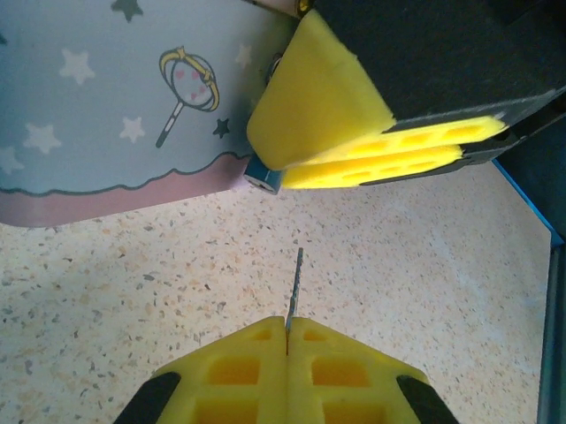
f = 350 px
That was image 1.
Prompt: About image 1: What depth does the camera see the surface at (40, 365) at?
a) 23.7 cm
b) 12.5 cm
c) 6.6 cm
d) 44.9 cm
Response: b)

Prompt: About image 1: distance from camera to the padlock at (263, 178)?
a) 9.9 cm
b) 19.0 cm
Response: a)

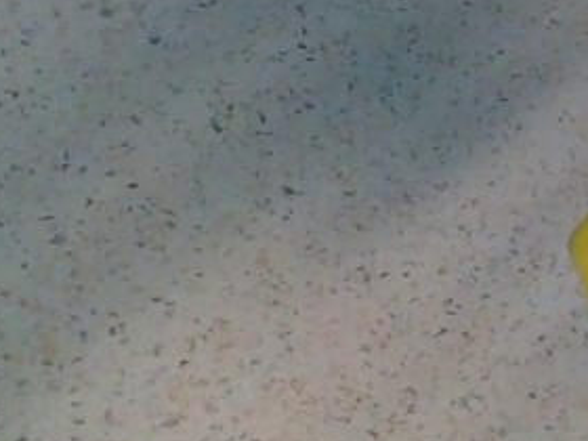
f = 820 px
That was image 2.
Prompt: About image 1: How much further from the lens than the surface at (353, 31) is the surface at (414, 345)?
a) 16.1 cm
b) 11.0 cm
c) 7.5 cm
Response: a)

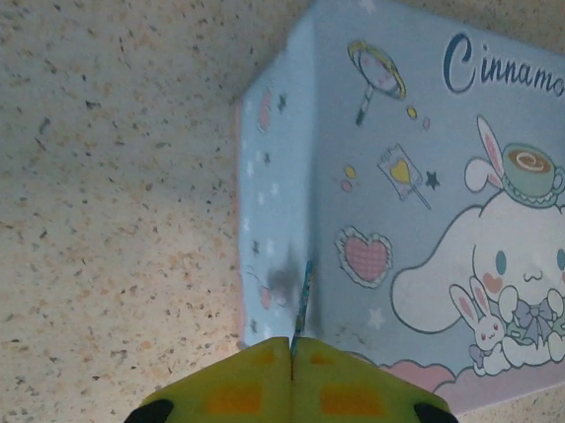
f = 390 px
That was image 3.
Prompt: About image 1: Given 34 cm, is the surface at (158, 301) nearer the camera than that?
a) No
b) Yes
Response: b)

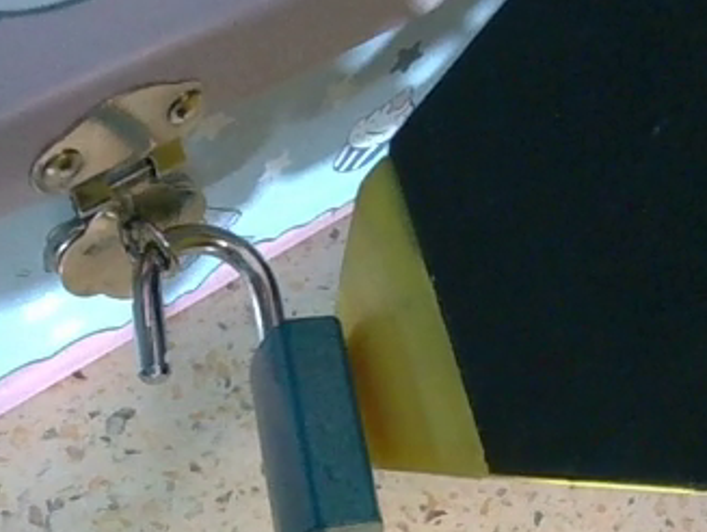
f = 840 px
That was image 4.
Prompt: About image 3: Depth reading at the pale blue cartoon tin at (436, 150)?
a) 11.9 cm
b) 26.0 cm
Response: a)

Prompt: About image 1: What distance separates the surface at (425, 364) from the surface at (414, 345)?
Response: 1.4 cm.

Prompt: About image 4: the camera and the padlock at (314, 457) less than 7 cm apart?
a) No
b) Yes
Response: a)

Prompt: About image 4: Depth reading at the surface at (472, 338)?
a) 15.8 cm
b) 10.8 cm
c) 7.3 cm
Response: c)

